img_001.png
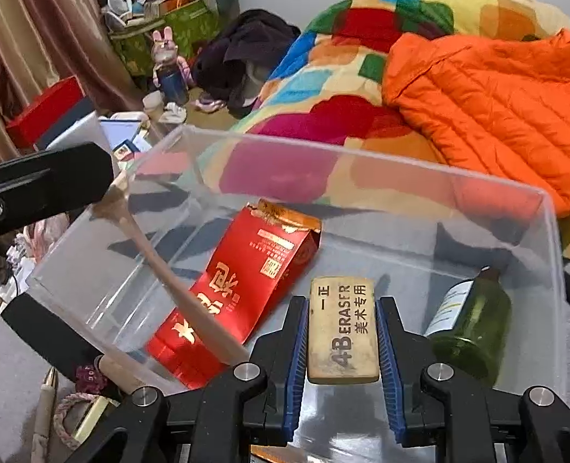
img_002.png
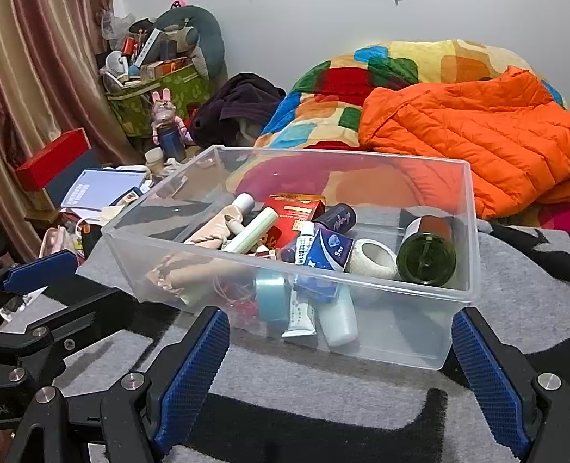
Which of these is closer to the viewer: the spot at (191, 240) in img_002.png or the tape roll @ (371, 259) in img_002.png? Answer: The tape roll @ (371, 259) in img_002.png
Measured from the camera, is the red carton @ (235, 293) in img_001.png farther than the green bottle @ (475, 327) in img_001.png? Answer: Yes
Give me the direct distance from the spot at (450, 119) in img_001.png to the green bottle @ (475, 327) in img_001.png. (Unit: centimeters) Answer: ~33.4 centimeters
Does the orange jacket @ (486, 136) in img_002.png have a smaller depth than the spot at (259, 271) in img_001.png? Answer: No
